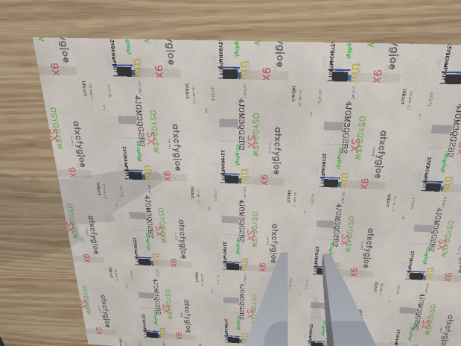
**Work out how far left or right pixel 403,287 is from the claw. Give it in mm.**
right by 73 millimetres

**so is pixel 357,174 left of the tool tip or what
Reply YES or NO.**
NO

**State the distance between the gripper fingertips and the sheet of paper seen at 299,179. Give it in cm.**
about 8.2 centimetres

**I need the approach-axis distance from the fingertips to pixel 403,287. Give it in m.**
about 0.045 metres

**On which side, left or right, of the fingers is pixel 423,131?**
right

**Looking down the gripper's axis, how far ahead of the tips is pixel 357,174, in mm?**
about 78 millimetres

